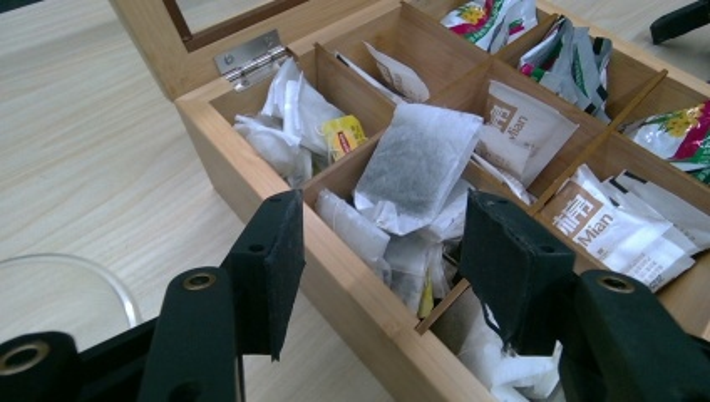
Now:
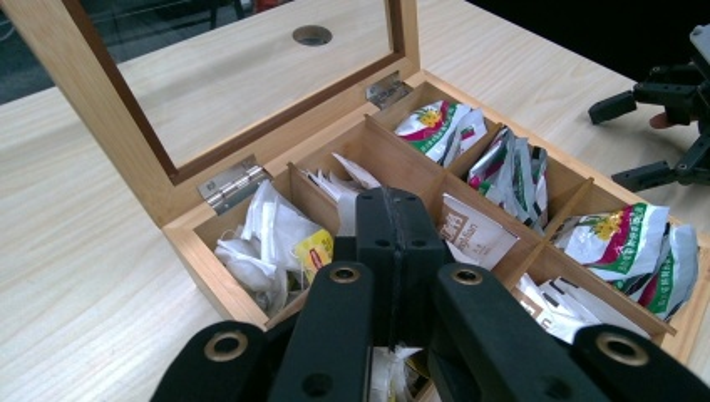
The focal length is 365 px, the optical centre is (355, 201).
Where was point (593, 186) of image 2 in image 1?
[666, 80]
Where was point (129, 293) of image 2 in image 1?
[143, 192]
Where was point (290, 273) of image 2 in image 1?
[315, 155]
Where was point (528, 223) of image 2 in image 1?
[590, 110]
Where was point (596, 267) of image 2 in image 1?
[670, 161]
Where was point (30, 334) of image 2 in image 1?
[44, 225]
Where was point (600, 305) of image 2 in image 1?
[672, 202]
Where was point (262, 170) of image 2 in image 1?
[285, 49]
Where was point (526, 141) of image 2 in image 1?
[586, 32]
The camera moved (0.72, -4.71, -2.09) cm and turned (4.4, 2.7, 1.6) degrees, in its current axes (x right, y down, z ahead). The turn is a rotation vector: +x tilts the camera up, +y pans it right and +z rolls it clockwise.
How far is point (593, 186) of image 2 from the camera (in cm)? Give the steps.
Match in image 1: (666, 80)
Lens distortion: small
Corrected for the turn = (666, 80) rotated by (-4.4, -2.7, -1.6) degrees = (628, 106)
Shift in y = 106 - 186 = -80 px
Pixels from centre = 106 - 201 = -95 px
Depth = (focal length * move down - pixels from centre * move ahead) / shift = (365 * (-4.71) - (-95) * (-2.09)) / (-80) = (-1719.15 - 198.55) / (-80) = -1917.7 / (-80) = 24.0 cm
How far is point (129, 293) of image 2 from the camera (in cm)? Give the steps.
Match in image 1: (143, 192)
Lens distortion: small
Corrected for the turn = (143, 192) rotated by (-4.4, -2.7, -1.6) degrees = (119, 227)
Shift in y = 227 - 293 = -66 px
Pixels from centre = 227 - 201 = 26 px
Depth = (focal length * move down - pixels from centre * move ahead) / shift = (365 * (-4.71) - 26 * (-2.09)) / (-66) = (-1719.15 - (-54.34)) / (-66) = -1664.81 / (-66) = 25.2 cm
